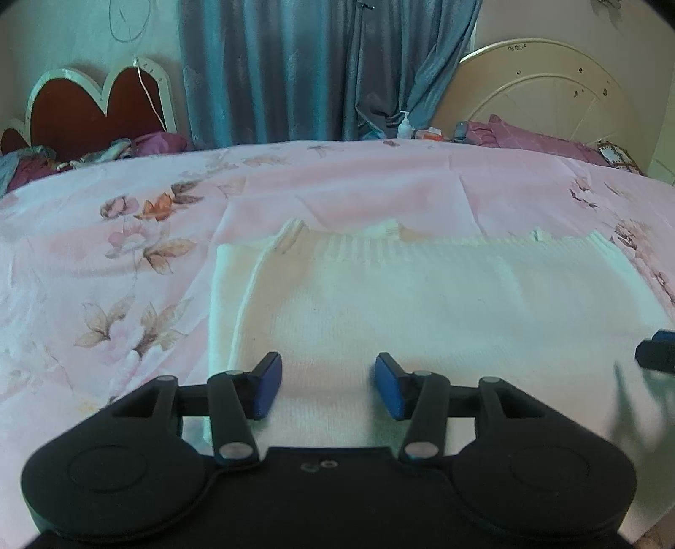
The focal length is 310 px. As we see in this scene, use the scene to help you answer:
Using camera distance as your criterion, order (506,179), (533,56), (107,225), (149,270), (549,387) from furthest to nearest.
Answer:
(533,56) > (506,179) > (107,225) > (149,270) > (549,387)

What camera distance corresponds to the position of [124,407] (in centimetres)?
7.3

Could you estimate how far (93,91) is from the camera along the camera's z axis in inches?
39.89

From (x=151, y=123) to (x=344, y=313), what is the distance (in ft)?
5.15

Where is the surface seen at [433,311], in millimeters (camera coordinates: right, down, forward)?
(68, 16, 198)

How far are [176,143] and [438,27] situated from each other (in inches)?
52.42

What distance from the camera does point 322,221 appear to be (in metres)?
0.27

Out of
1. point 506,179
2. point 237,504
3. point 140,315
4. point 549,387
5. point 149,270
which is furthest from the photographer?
point 506,179

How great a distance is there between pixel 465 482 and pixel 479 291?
184 millimetres

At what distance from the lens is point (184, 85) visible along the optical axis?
1.13 metres

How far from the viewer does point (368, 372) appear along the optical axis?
0.17 metres

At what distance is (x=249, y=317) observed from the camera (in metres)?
0.19

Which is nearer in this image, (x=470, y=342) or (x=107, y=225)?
(x=470, y=342)

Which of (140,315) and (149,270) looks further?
(149,270)

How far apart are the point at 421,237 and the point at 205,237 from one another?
0.18 metres

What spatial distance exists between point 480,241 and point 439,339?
119 millimetres

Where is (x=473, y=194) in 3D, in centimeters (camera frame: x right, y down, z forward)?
(15.8, -10.0, 30.8)

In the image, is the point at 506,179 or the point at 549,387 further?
the point at 506,179

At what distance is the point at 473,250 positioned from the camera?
0.796 ft

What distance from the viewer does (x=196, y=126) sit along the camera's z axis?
125.7 centimetres

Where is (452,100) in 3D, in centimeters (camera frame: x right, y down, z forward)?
(59.0, -89.4, 123.3)

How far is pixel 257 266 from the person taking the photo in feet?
0.71

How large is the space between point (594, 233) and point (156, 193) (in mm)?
505
